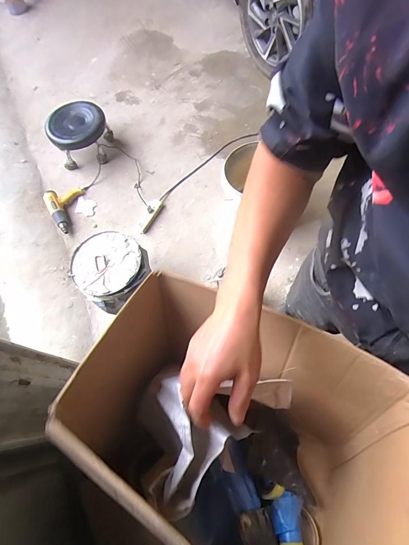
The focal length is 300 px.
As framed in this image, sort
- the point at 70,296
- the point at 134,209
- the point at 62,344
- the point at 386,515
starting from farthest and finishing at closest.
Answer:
the point at 134,209
the point at 70,296
the point at 62,344
the point at 386,515

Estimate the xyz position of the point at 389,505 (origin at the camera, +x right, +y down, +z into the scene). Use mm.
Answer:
(211, 267, 342)

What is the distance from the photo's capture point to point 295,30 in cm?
170.7

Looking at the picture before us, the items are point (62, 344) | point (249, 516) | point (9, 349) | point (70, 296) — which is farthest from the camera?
point (70, 296)

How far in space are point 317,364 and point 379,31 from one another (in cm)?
38.1

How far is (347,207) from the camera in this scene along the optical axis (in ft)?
1.193

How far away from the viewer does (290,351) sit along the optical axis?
44.7 cm

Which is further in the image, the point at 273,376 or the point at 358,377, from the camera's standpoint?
the point at 273,376

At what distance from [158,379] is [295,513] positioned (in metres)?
0.546

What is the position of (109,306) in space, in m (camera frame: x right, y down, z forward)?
(-0.355, 0.128, 1.115)

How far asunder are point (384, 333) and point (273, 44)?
6.636 ft

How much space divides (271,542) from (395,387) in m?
0.324

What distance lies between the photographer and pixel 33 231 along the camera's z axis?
1558mm

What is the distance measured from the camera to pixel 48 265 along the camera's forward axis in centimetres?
147.8

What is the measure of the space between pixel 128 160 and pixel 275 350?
1.614 m

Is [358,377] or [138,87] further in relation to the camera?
[138,87]

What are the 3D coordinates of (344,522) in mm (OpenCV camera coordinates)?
(201, 358, 428)

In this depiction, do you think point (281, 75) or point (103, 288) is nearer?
point (281, 75)

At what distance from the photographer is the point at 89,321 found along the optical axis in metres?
1.393

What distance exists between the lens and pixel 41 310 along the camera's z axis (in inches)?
52.94

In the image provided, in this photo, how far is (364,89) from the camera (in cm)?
17.6

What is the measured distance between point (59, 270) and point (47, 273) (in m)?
0.053

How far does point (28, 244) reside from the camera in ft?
5.024
